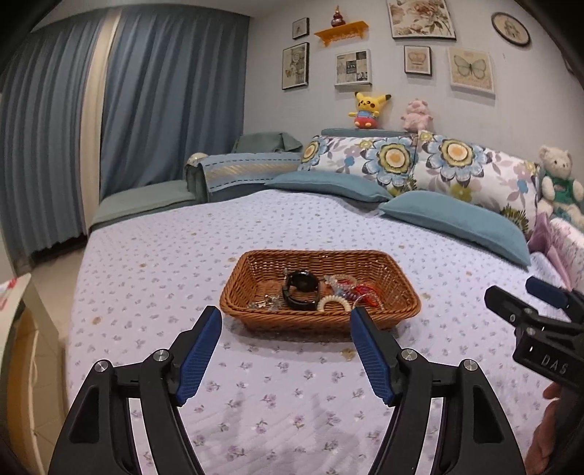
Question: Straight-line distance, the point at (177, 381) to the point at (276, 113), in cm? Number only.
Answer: 222.9

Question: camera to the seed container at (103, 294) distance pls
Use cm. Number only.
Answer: not visible

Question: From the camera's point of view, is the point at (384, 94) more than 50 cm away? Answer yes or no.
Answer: yes

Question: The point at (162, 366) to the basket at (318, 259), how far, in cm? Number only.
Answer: 38.6

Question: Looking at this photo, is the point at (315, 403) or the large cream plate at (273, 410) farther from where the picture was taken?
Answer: large cream plate not found

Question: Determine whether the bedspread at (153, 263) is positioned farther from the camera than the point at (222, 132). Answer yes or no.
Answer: no

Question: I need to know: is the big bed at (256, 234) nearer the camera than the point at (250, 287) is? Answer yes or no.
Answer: no

